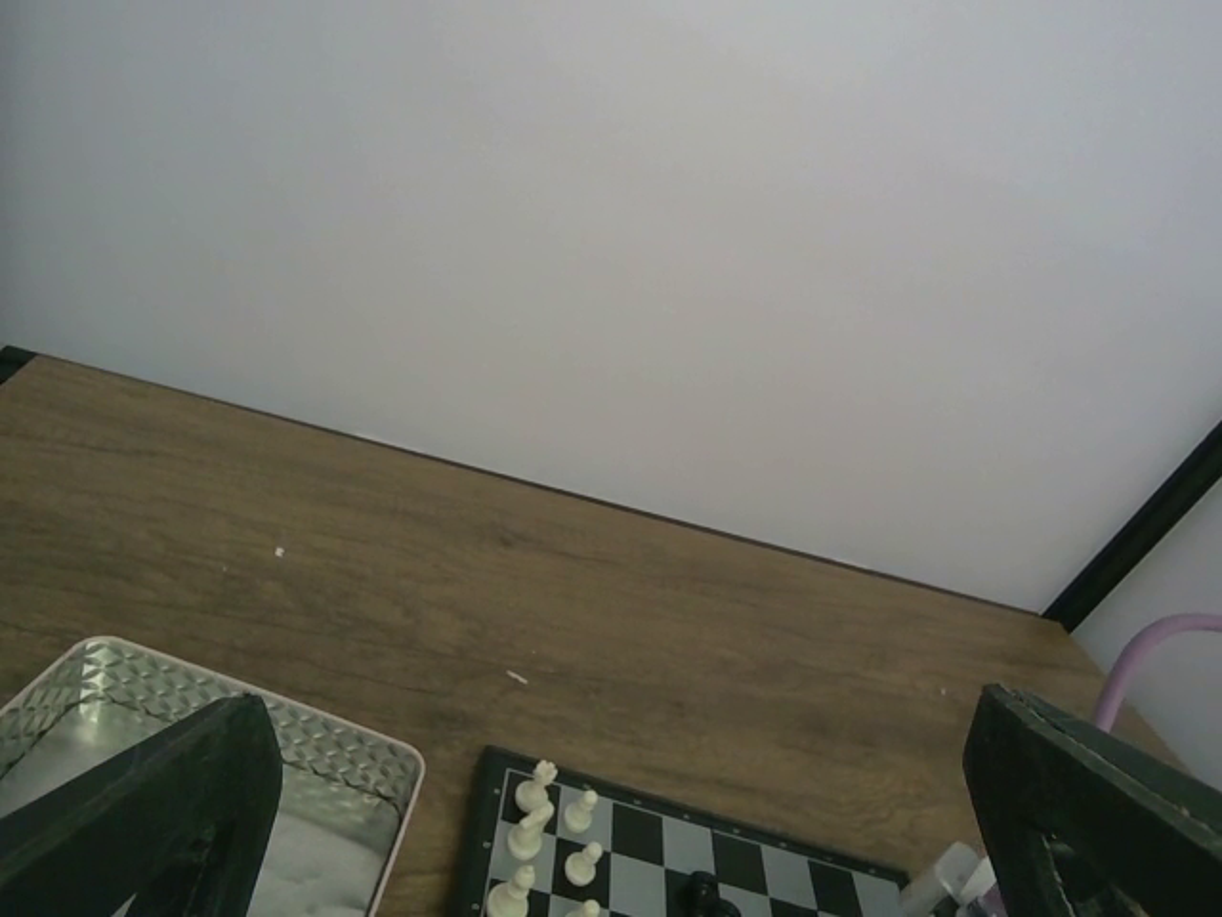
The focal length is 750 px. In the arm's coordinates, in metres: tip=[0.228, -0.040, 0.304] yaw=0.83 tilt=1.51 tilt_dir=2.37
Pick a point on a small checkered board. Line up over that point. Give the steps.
Small checkered board: at (655, 839)
Spot straight below the gripper: below the image
Gap right in the image: about 0.137 m
Gap up in the image: about 0.198 m
Image right, in the arm's axes = (cos(yaw), sin(yaw)) = (cos(0.83), sin(0.83)) = (0.675, 0.738)
Image up, in the arm's axes = (-sin(yaw), cos(yaw)) = (-0.738, 0.675)
Move = gap right * image right + gap up * image up = 0.137 * (0.675, 0.738) + 0.198 * (-0.738, 0.675) = (-0.054, 0.235) m
Target = tip + move = (0.228, -0.040) + (-0.054, 0.235) = (0.174, 0.195) m
Distance to move = sqrt((-0.054)^2 + 0.235^2) = 0.241 m
Lined up already (within 0.02 m)? 0.241 >= 0.02, so no
